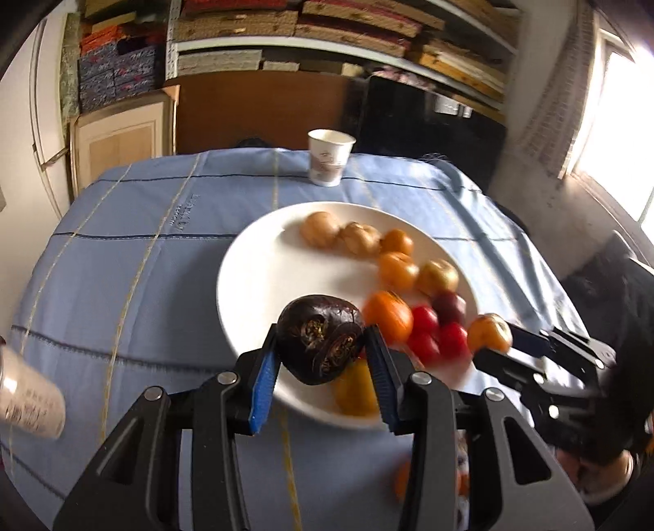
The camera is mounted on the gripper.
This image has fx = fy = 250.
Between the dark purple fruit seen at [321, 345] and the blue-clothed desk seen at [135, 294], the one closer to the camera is the dark purple fruit.
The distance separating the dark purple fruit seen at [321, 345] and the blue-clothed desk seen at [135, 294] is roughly 0.22 m.
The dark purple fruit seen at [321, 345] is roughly 0.04 m across.
